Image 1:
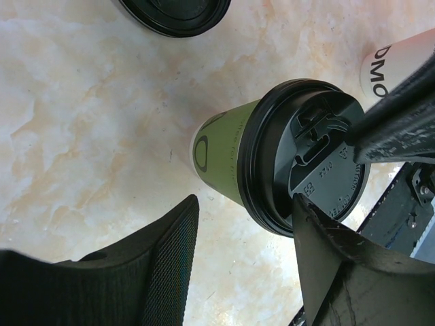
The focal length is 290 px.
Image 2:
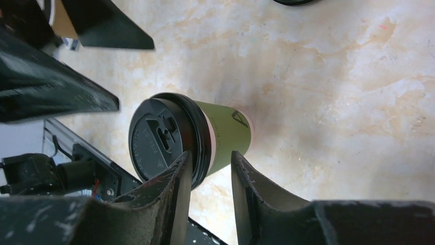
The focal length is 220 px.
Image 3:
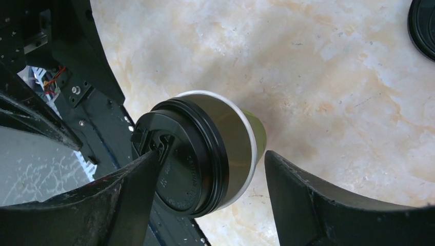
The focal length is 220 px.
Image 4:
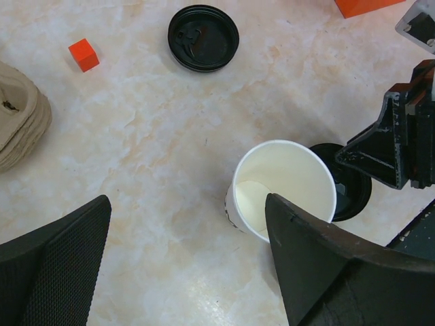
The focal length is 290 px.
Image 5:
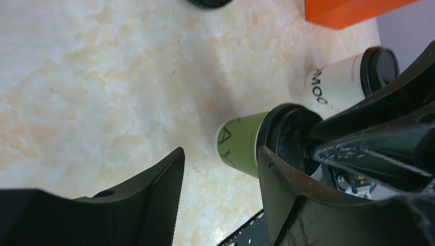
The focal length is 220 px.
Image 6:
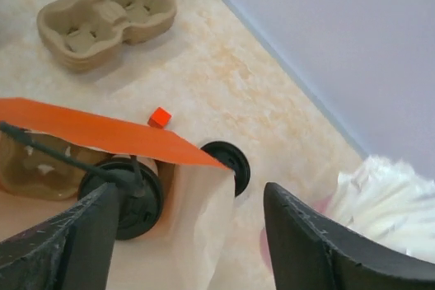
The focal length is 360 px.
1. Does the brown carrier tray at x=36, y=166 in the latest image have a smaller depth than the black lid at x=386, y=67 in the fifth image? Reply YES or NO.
NO
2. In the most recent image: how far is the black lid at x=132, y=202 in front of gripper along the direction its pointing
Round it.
10 centimeters
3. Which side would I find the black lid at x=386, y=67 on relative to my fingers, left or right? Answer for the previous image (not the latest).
right
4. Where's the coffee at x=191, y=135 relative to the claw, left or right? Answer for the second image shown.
left
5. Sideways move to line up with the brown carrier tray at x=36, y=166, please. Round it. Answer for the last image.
19 centimeters left
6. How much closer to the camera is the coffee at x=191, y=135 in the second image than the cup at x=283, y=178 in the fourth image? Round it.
14 centimeters
